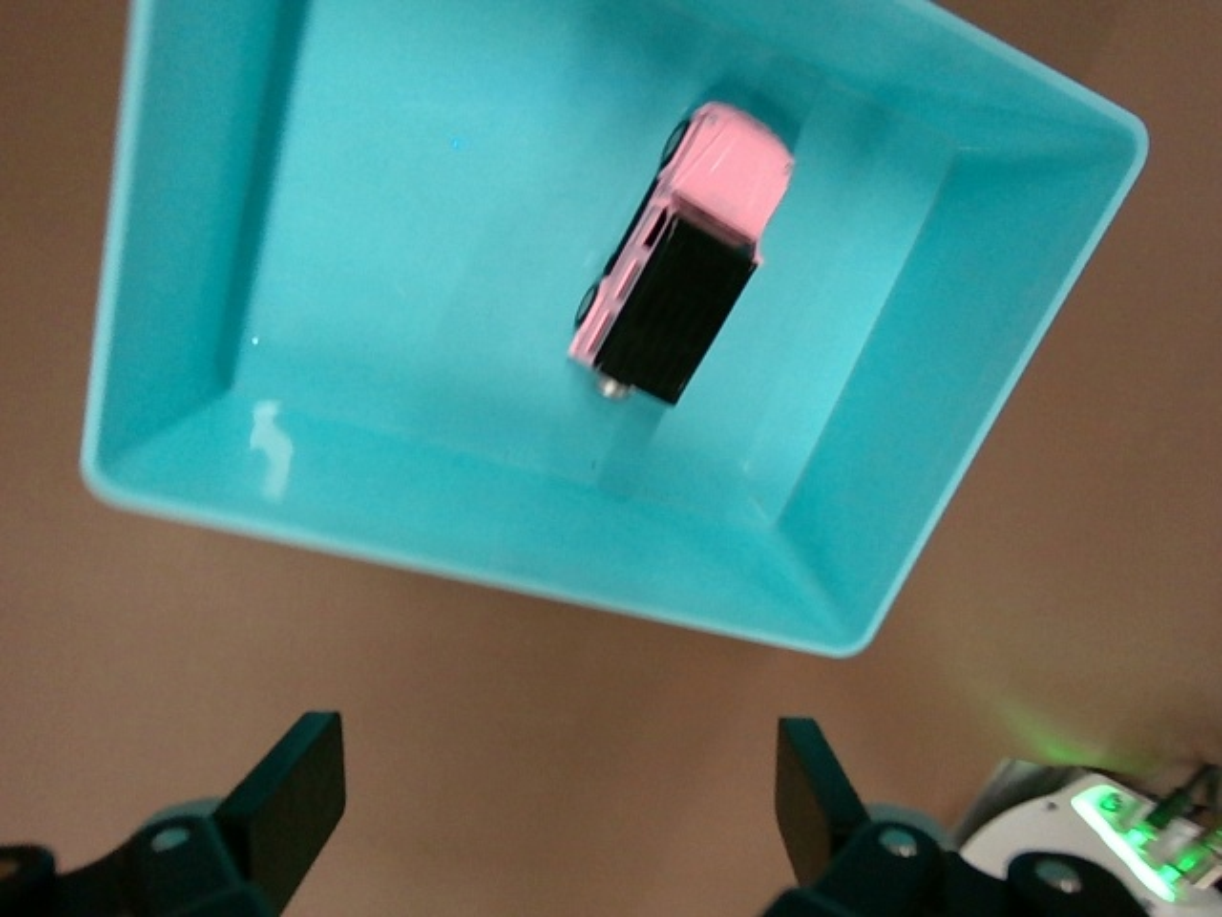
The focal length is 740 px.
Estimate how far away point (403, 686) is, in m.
0.423
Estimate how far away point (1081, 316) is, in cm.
40.1
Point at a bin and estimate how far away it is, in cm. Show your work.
Location: (210, 490)
Edges: (115, 171), (1028, 359)
Size in pixels = √((1028 - 115)² + (359 - 171)²) = 932 px
Real size ≈ 32.1 cm
Distance from the camera = focal length × real size / size in pixels = 740 × 32.1 / 932 = 25.5 cm
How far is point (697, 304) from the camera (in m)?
0.316
